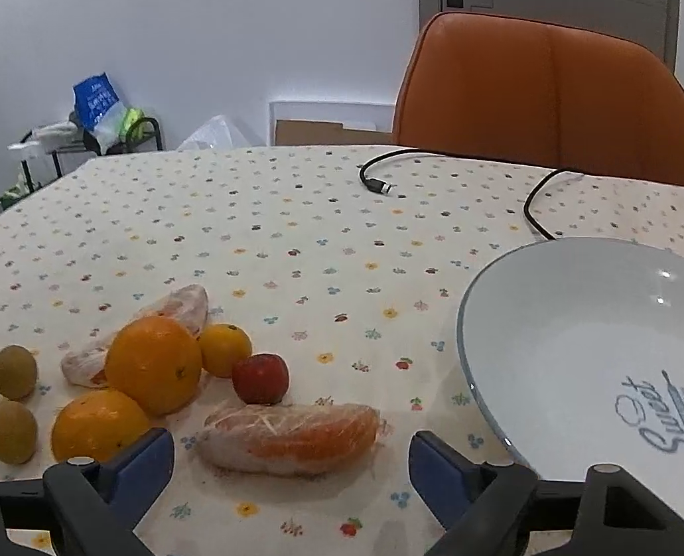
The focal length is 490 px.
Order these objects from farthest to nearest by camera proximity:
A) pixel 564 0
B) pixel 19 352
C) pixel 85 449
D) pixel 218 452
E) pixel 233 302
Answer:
pixel 564 0, pixel 233 302, pixel 19 352, pixel 218 452, pixel 85 449

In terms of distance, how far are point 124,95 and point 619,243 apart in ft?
6.486

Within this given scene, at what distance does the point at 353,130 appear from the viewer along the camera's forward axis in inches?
64.64

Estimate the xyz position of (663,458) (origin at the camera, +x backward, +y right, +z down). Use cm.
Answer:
(-17.1, 14.2, 7.3)

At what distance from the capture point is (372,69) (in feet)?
5.200

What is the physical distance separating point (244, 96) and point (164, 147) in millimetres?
415

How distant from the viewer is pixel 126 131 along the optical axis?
5.477 feet

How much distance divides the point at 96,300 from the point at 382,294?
0.174m

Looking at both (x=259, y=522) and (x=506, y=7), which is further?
(x=506, y=7)

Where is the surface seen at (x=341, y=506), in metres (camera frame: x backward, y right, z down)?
(-0.165, 0.001, 0.082)

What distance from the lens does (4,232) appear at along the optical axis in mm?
379

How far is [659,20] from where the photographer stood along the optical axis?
123.0cm

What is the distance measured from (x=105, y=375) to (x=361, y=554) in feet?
0.418

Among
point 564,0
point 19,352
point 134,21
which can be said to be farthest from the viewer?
point 134,21

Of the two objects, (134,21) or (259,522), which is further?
(134,21)

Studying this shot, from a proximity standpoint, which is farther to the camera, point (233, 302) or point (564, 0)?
point (564, 0)

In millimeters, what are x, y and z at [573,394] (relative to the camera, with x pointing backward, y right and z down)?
(-206, 107, 51)

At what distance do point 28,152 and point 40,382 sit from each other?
1.966 m

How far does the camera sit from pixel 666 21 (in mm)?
1224

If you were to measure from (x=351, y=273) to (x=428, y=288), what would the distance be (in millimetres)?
48

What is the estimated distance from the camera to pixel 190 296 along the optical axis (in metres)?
0.249

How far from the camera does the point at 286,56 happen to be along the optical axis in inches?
63.30

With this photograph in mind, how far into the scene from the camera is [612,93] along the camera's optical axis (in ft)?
1.874
